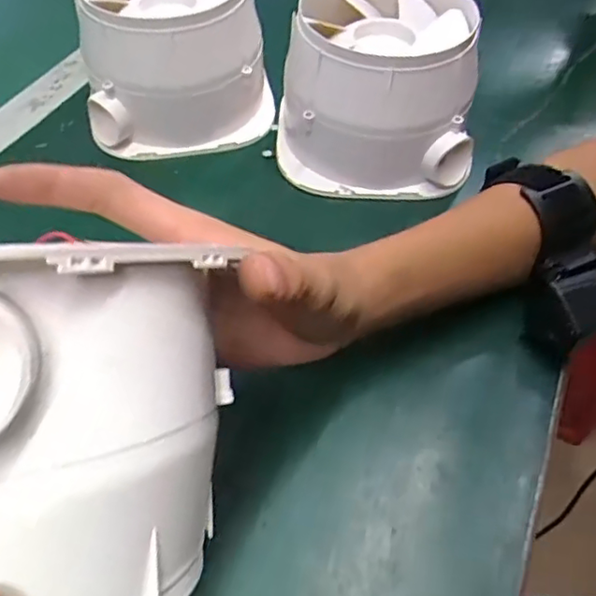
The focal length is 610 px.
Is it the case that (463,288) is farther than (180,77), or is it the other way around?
(180,77)

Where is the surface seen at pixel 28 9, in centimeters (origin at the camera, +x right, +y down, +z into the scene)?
(-59.5, -63.7, 131.4)

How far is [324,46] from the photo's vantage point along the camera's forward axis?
1.146 ft

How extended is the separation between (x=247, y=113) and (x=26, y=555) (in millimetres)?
359

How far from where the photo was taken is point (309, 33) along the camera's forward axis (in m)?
0.35

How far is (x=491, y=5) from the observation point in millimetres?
597

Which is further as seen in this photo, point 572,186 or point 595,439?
point 595,439

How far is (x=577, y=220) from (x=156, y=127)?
27.9cm

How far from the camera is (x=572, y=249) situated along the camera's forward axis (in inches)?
12.61

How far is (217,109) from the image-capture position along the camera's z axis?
0.42 meters

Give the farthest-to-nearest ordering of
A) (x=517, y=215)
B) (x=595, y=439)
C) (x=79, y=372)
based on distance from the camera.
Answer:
(x=595, y=439) > (x=517, y=215) > (x=79, y=372)

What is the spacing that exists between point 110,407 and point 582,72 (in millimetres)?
524

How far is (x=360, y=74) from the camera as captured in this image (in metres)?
0.35

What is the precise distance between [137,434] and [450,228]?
0.20 meters

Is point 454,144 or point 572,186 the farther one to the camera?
point 454,144

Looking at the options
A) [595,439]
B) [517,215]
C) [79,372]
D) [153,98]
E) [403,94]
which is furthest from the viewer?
[595,439]

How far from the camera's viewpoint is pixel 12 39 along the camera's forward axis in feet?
4.44

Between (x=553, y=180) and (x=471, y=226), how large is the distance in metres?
0.06

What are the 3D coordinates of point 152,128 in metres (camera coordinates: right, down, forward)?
(-0.103, -0.120, 0.423)

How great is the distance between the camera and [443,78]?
0.36 m

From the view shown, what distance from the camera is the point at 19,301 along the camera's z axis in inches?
5.21

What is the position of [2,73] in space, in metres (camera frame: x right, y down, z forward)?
(-0.690, -0.525, 1.397)

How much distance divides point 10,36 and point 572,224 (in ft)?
4.63
